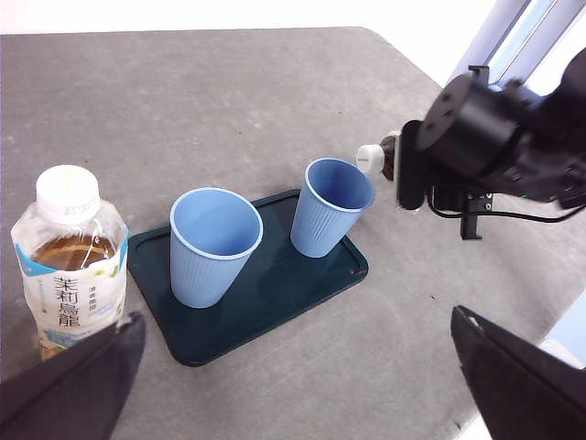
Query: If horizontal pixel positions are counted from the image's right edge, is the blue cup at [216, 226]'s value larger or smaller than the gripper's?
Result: larger
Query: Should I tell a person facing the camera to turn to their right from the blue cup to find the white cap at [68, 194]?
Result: yes
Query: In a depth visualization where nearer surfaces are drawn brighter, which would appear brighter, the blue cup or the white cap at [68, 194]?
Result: the white cap
